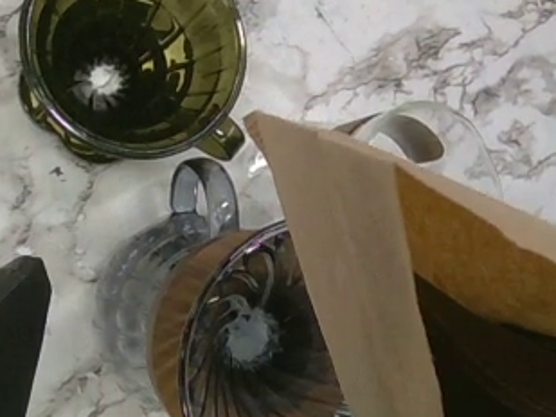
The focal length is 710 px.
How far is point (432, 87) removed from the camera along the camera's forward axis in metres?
0.487

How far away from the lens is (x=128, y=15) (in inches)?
14.39

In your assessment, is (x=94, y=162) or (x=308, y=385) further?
(x=94, y=162)

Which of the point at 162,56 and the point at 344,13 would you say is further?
the point at 344,13

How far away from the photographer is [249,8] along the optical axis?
432mm

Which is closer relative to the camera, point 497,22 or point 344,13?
point 344,13

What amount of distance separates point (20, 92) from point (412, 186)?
31.5cm

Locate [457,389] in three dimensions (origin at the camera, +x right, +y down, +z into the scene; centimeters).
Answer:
(2.3, 2.3, 9.4)

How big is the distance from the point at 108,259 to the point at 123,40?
122mm

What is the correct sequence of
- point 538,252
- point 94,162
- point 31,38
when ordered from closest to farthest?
point 538,252 → point 31,38 → point 94,162

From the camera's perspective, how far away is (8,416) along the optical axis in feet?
0.406

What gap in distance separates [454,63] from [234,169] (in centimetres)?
18.3

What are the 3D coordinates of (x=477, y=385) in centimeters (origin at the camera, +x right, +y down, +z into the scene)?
(2.4, 2.1, 8.7)

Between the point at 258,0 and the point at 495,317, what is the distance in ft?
1.173

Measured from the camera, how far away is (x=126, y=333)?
1.149ft

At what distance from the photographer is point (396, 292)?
0.377 feet

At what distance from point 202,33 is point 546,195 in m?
0.302

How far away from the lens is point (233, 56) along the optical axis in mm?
341

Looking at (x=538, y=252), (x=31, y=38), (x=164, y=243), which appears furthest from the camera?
(x=164, y=243)

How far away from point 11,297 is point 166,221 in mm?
257

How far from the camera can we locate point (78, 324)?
1.257ft

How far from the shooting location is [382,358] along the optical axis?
12.3 cm

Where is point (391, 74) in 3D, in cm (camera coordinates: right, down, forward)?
(7.5, -9.0, 47.3)
